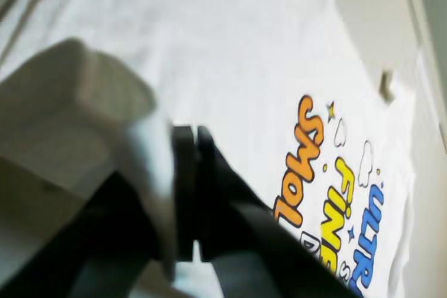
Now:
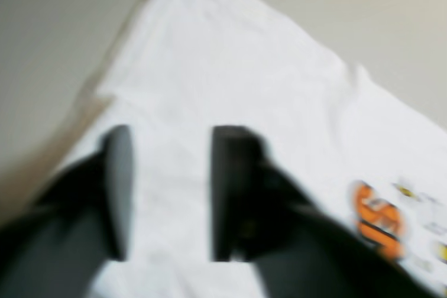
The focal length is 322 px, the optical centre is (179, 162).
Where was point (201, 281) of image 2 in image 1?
[164, 114]
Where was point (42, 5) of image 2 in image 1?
out of view
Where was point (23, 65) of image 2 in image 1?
out of view
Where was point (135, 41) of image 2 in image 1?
out of view
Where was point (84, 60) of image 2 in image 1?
out of view
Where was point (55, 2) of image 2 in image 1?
out of view
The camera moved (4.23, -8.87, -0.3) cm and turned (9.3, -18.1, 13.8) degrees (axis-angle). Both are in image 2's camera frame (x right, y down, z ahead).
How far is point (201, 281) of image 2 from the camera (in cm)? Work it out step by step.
Same point in image 1: (164, 114)
Lens distortion: small
Corrected for the turn = (164, 114) rotated by (-9.3, 18.1, -13.8) degrees = (262, 158)
Shift in y = 158 − 281 = -123 px
Pixels from centre = 158 − 162 = -4 px
Depth = (focal length × move down − pixels from centre × move ahead) ÷ shift = (322 × (-8.87) − (-4) × (-0.3)) ÷ (-123) = (-2856.14 − 1.2) ÷ (-123) = -2857.34 ÷ (-123) = 23.2 cm
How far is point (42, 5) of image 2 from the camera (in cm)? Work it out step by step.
Same point in image 1: out of view, so can't triangulate
Estimated depth ≈ 25.1 cm
